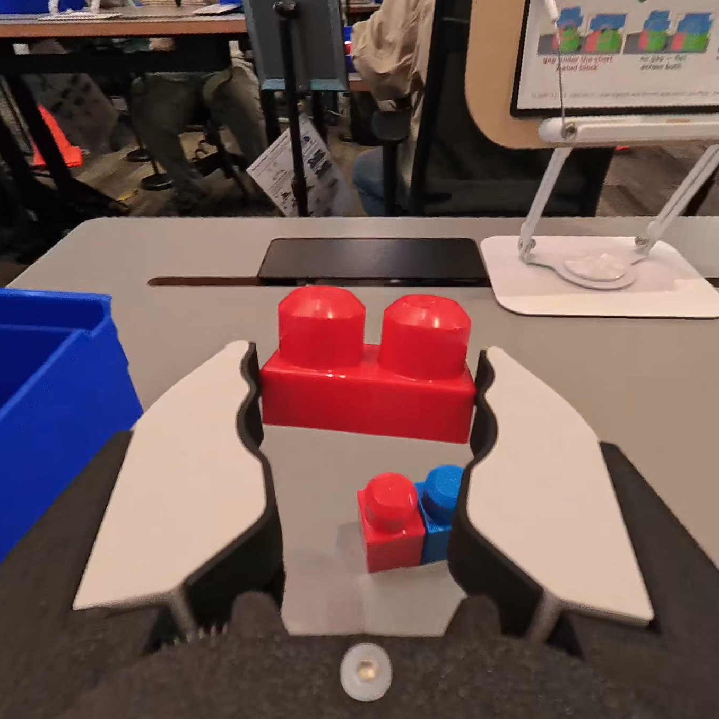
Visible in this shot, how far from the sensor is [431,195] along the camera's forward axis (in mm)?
1096

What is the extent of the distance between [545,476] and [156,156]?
102.01 inches

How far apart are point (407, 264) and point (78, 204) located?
227.1 centimetres

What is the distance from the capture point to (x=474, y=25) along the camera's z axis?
31.4cm

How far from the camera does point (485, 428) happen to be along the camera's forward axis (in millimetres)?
98

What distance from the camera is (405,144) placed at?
1192mm

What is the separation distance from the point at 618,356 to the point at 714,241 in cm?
29.4

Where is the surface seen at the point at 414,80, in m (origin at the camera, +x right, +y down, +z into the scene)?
(0.144, -0.715, 1.135)

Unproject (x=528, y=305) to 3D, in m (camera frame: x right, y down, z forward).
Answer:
(0.168, -0.052, 0.421)

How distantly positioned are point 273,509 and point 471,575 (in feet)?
0.12

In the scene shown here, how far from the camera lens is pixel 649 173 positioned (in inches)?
110.11

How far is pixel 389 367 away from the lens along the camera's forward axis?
0.13 metres

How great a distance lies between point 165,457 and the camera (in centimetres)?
8.3

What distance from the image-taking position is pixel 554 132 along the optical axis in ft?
1.10

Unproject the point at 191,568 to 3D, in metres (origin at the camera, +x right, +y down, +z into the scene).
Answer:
(-0.025, 0.031, 0.063)

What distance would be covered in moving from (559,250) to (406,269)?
181 mm

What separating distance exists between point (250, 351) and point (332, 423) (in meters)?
0.03

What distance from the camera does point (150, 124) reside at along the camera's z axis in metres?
2.09
